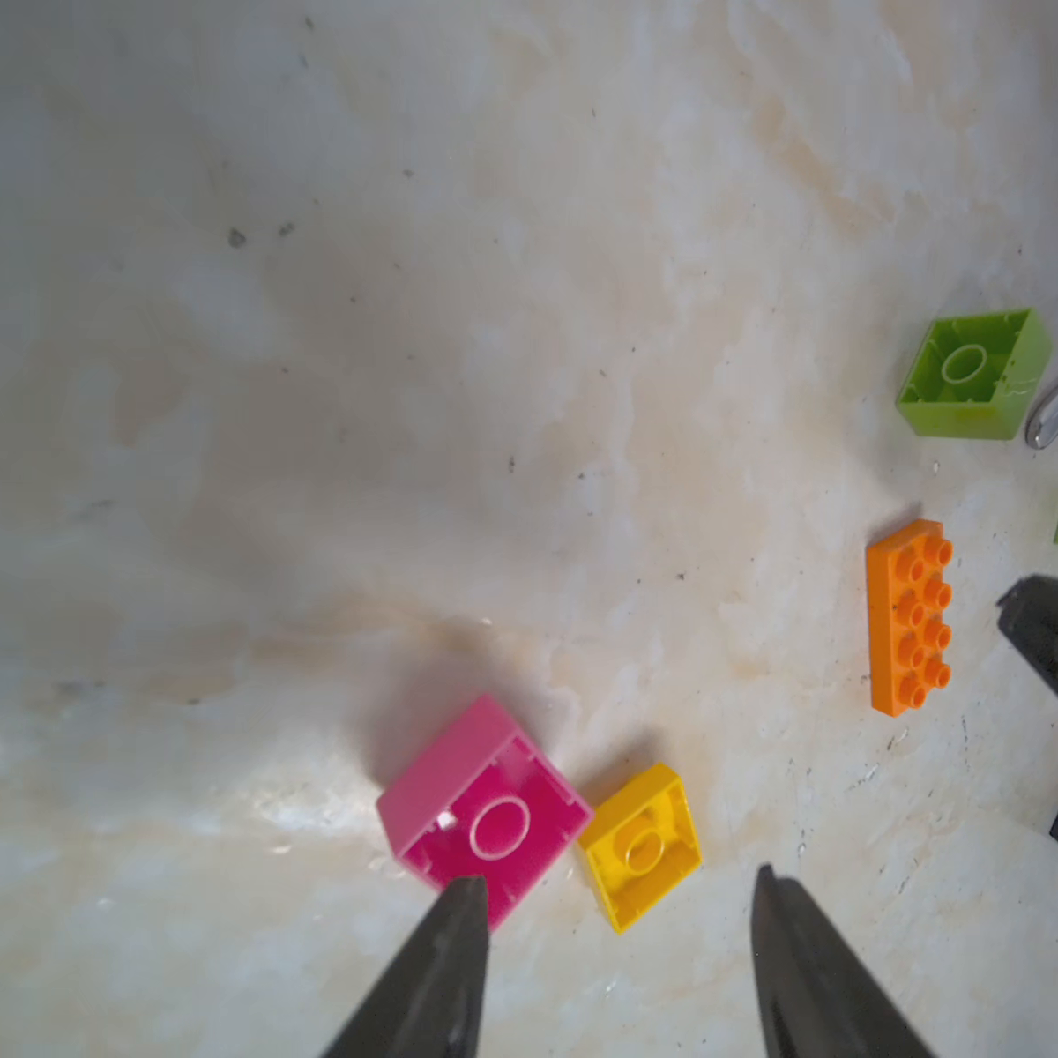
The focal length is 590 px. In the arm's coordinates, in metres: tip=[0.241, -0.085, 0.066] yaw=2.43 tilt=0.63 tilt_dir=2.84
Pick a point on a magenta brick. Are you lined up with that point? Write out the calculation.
Magenta brick: at (484, 813)
Where the gripper would land, going straight down: (509, 778)
Offset right in the picture: about -0.007 m
Offset up in the picture: about -0.004 m
Picture right, in the arm's axes = (cos(yaw), sin(yaw)) = (cos(2.43), sin(2.43)) = (-0.757, 0.653)
Picture up, in the arm's axes = (-sin(yaw), cos(yaw)) = (-0.653, -0.757)
Move = offset right * picture right + offset up * picture up = -0.007 * (-0.757, 0.653) + (-0.004) * (-0.653, -0.757) = (0.008, -0.002) m
Goal = tip + move = (0.241, -0.085) + (0.008, -0.002) = (0.249, -0.087) m
Length of the move = sqrt(0.008^2 + (-0.002)^2) = 0.008 m
Lined up (within 0.02 m)? 0.008 < 0.02, so yes
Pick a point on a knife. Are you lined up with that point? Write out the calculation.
Knife: at (1054, 409)
Where the gripper would land, going straight down: (509, 778)
Offset right in the picture: about 0.259 m
Offset up in the picture: about 0.070 m
Picture right, in the arm's axes = (cos(yaw), sin(yaw)) = (cos(2.43), sin(2.43)) = (-0.757, 0.653)
Picture up, in the arm's axes = (-sin(yaw), cos(yaw)) = (-0.653, -0.757)
Move = offset right * picture right + offset up * picture up = 0.259 * (-0.757, 0.653) + 0.070 * (-0.653, -0.757) = (-0.242, 0.116) m
Goal = tip + move = (0.241, -0.085) + (-0.242, 0.116) = (-0.001, 0.031) m
Length of the move = sqrt((-0.242)^2 + 0.116^2) = 0.268 m
Lined up (within 0.02 m)? 0.268 >= 0.02, so no
